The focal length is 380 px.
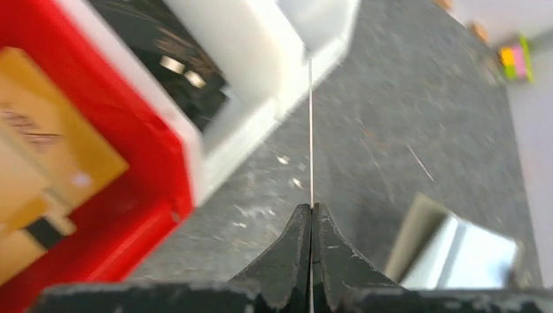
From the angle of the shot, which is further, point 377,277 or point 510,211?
point 510,211

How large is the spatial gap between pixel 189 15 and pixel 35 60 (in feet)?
0.405

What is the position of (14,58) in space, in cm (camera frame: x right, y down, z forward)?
(-13.9, -5.2, 22.0)

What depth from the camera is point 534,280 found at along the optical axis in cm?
62.8

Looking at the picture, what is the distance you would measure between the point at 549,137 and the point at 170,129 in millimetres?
796

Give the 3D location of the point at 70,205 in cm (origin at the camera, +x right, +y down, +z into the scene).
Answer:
(-11.9, 2.9, 23.6)

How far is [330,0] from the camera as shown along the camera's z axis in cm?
37.2

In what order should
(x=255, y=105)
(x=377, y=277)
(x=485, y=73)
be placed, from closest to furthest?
(x=377, y=277), (x=255, y=105), (x=485, y=73)

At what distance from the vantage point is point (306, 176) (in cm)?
37.0

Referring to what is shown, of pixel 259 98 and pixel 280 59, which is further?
pixel 259 98

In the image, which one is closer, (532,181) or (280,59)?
(280,59)

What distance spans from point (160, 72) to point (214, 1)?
66mm

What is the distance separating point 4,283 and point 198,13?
21.7 cm

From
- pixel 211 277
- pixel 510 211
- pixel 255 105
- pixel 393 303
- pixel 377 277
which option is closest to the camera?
pixel 393 303

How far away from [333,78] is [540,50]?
0.619 metres

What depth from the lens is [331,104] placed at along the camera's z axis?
0.419 metres

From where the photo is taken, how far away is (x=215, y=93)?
1.060 feet

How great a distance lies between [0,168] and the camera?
0.726 feet

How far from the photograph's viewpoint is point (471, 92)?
2.150ft

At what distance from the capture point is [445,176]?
0.528m

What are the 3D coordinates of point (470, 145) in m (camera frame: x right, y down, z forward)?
(0.319, -0.018, 0.600)

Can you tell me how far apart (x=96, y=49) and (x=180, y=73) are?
0.102 meters

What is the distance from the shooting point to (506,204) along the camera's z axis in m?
0.632
